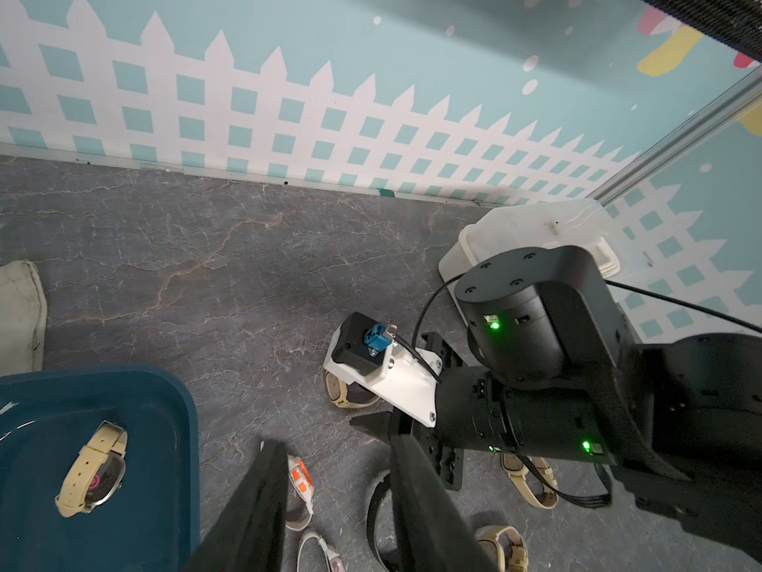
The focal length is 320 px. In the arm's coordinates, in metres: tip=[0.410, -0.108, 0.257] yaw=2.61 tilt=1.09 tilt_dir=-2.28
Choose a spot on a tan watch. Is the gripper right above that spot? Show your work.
Tan watch: at (94, 477)
Going straight down, the gripper lands at: (247, 488)
Offset right in the picture ≈ -0.110 m
Offset up in the picture ≈ 0.002 m
Picture right, in the arm's axes = (cos(yaw), sin(yaw)) = (cos(2.61), sin(2.61)) = (-0.862, 0.507)
Picture up, in the arm's axes = (-sin(yaw), cos(yaw)) = (-0.507, -0.862)
Move = offset right × picture right + offset up × picture up = -0.110 × (-0.862, 0.507) + 0.002 × (-0.507, -0.862) = (0.094, -0.057) m
Goal = tip + move = (0.410, -0.108) + (0.094, -0.057) = (0.504, -0.165) m
Length of the move = √(0.094² + (-0.057)²) = 0.110 m
Lined up (within 0.02 m)? 0.110 ≥ 0.02, so no
